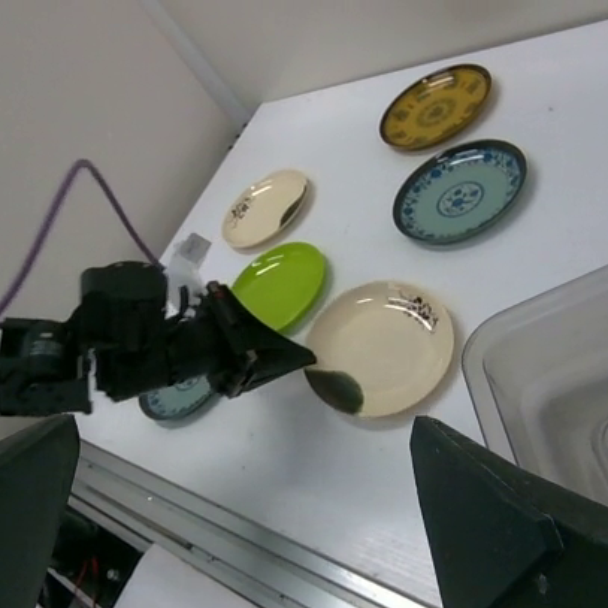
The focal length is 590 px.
<question>After turning this image 90 degrees to the right, is the blue-grey plate seen at <177, 402> in the top or bottom half?</question>
<answer>top</answer>
<question>Would the centre of the photo get closer to the blue-patterned plate seen at <462, 190> if the blue-patterned plate seen at <462, 190> were nudged slightly rightward?</question>
<answer>no</answer>
